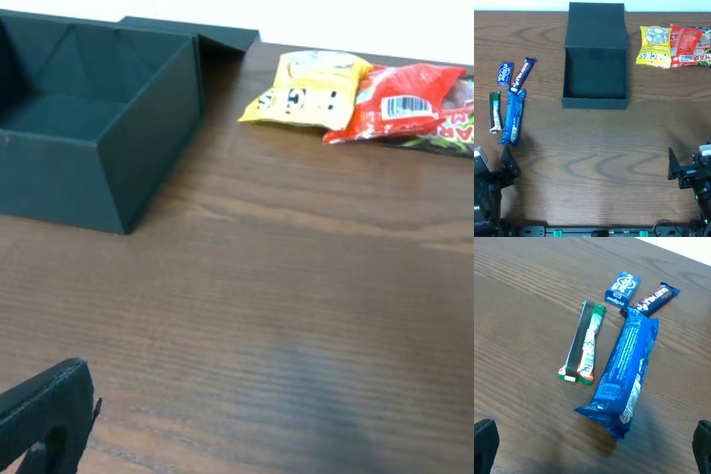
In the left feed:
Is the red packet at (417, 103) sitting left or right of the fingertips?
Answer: Going by the photo, right.
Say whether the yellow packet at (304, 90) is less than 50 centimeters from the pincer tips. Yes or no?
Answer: yes
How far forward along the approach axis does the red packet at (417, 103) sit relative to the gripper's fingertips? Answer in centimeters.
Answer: About 32.4 centimeters, forward only.
